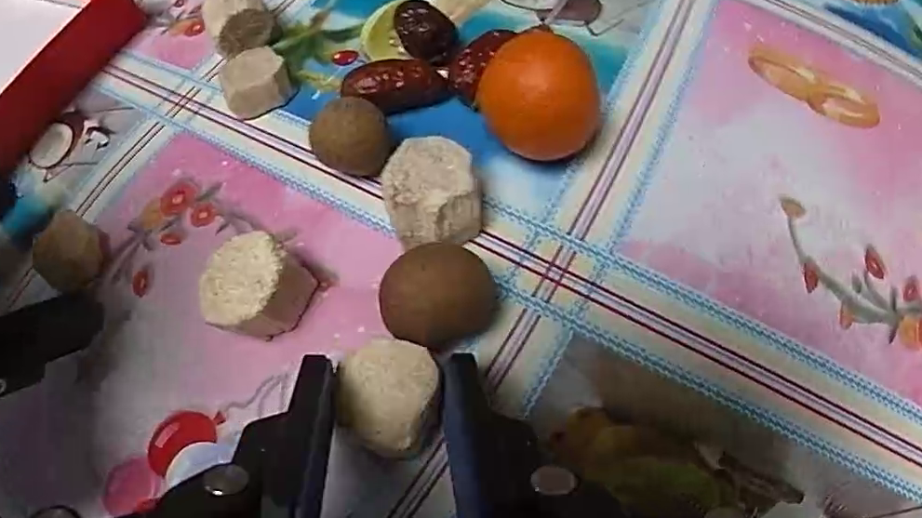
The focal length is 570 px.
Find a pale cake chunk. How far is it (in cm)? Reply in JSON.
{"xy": [390, 394], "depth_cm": 11.4}
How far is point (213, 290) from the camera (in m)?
0.137
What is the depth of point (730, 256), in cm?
12.9
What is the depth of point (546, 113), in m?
0.135
